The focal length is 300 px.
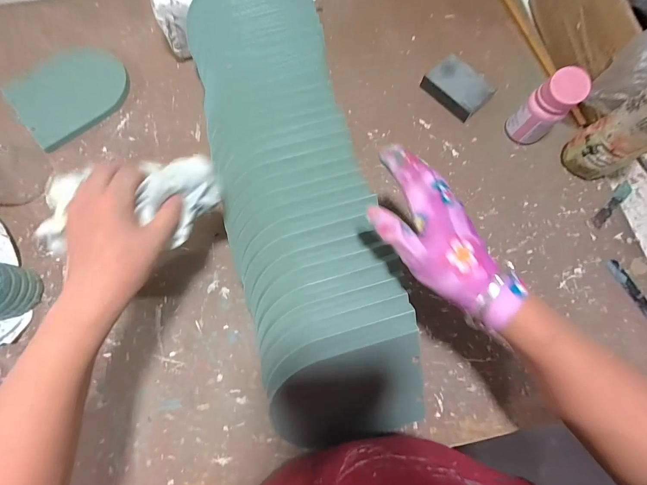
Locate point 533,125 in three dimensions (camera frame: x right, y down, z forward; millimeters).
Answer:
(308, -171, 446)

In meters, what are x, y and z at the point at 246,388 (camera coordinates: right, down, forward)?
(-0.099, 0.187, 0.388)

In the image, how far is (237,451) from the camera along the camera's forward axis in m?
0.372

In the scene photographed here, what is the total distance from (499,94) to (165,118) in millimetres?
548

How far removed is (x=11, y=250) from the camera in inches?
16.53

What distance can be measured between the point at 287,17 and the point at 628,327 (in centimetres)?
62.0

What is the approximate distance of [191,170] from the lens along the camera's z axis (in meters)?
0.298

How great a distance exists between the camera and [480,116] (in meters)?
0.493

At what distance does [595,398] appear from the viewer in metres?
0.234

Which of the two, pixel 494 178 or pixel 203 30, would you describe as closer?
pixel 203 30

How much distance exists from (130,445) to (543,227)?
630 millimetres

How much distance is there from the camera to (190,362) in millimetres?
397

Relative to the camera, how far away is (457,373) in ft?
1.302

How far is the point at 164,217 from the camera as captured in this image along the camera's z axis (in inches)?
11.13

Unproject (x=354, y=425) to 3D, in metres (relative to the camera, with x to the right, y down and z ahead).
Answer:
(0.036, 0.211, 0.351)

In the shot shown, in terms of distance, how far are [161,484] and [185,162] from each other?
0.376 meters

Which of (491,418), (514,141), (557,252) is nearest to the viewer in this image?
(491,418)

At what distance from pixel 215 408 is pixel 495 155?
0.545 meters

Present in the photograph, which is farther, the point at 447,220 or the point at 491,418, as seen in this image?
the point at 491,418

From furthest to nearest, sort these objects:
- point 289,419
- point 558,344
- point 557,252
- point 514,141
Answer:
point 514,141 → point 557,252 → point 289,419 → point 558,344

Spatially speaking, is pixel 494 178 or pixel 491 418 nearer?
pixel 491 418

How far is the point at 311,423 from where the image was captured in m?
0.330

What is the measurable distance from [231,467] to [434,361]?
11.14 inches
